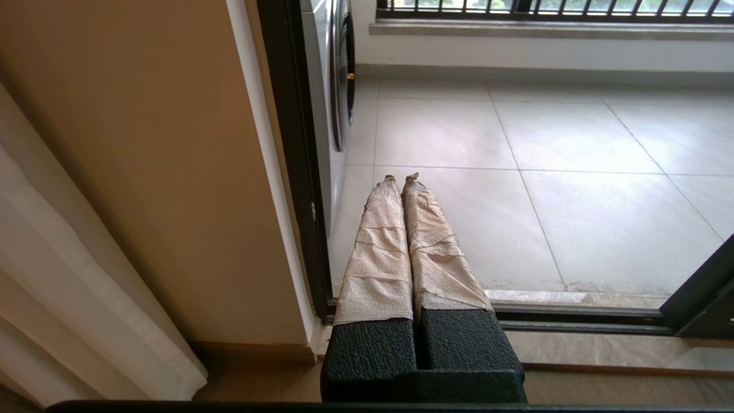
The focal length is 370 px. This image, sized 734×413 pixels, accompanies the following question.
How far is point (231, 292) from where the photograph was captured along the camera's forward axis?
2.523 feet

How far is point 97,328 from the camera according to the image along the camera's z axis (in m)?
0.595

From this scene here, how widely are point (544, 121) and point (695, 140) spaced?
64.1cm

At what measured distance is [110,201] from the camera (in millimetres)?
599

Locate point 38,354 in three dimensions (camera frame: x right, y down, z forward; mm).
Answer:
(-506, 218, 577)

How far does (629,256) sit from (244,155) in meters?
1.260

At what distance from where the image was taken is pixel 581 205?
4.515ft

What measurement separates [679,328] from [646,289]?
0.643ft

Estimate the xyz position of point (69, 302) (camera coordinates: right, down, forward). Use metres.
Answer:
(-0.439, 0.132, 0.552)

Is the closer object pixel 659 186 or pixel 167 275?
pixel 167 275

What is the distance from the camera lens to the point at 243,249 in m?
0.662

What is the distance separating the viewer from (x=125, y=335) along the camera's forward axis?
0.642 meters

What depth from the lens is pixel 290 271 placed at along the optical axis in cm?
70.3

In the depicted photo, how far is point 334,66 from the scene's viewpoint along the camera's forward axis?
0.912 metres

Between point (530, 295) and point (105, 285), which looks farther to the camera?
point (530, 295)

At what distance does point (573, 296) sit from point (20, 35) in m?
1.272

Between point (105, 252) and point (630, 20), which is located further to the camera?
point (630, 20)
